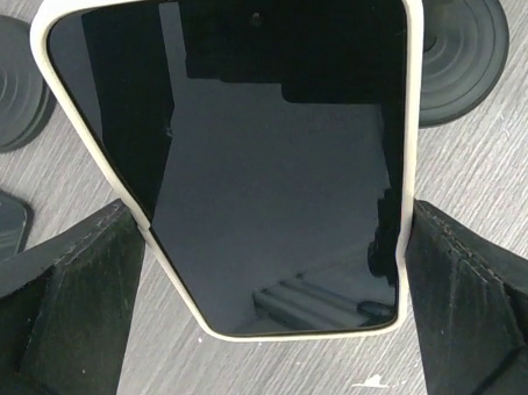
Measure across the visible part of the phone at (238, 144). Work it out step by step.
Actual size ≈ 7.3 cm
Endpoints: (91, 155), (416, 133)
Size in pixels = √((416 − 91)² + (155 − 133)²) = 326 px
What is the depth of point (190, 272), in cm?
14.9
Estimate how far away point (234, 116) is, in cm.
10.7
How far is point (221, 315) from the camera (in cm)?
16.6
